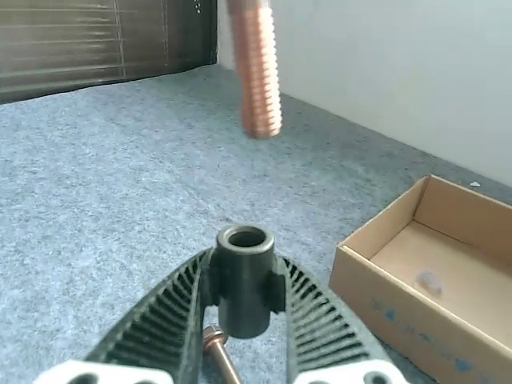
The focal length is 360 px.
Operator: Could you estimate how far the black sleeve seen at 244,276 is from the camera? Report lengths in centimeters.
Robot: 10.7
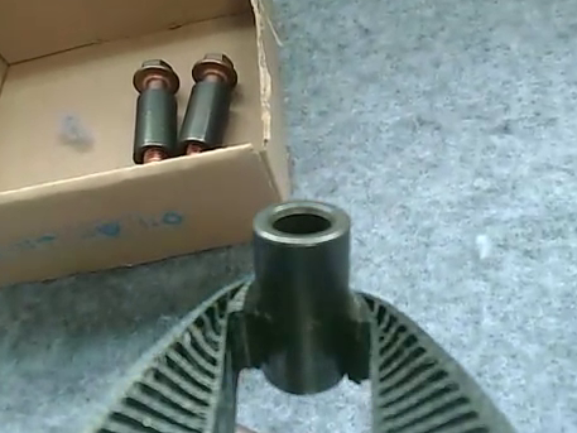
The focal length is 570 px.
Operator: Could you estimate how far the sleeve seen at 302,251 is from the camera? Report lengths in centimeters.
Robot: 9.8
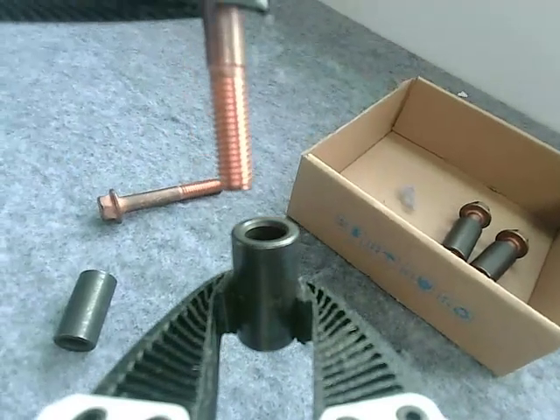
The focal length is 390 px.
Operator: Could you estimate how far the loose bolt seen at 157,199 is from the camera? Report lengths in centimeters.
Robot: 23.7
